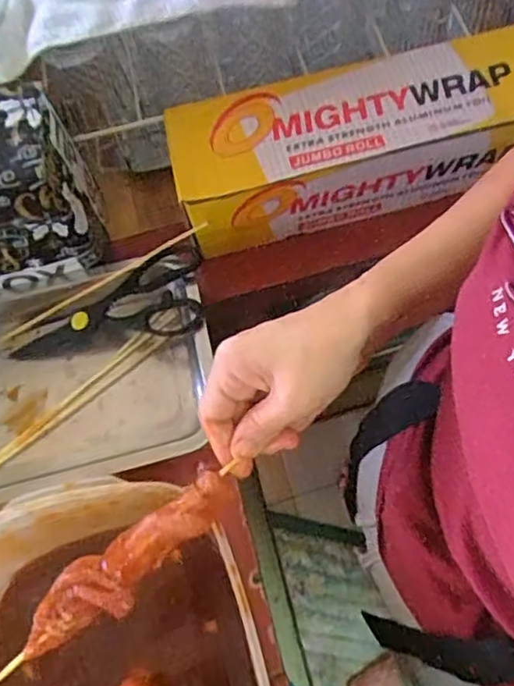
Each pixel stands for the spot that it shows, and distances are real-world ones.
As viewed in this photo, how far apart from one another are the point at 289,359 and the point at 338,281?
0.922 feet

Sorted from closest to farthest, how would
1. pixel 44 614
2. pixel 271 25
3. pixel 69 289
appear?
pixel 44 614
pixel 271 25
pixel 69 289

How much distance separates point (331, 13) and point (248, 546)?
1.506ft

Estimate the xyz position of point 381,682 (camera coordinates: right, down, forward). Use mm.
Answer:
(223, 597, 1165)

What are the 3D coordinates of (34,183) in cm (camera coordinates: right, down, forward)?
(-16.7, -12.0, 46.5)

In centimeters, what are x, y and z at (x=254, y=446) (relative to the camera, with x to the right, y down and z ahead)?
(-0.1, 6.1, 38.2)

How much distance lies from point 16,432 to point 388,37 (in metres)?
0.497

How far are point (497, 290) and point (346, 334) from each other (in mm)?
102

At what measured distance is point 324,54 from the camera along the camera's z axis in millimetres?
555

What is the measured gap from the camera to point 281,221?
584 mm

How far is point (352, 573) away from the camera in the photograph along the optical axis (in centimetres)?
124.5

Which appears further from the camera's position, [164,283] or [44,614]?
[164,283]

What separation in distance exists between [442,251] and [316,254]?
0.271 m

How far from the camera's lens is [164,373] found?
0.578 m

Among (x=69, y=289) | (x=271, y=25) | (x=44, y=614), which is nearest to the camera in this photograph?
(x=44, y=614)

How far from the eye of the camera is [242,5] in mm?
492

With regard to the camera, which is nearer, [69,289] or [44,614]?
[44,614]

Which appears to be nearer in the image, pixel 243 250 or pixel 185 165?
pixel 185 165

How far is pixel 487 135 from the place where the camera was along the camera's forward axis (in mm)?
531

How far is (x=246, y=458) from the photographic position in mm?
385

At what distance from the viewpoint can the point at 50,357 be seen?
1.938 feet

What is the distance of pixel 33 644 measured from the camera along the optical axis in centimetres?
36.8

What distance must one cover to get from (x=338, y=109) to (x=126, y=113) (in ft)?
0.680
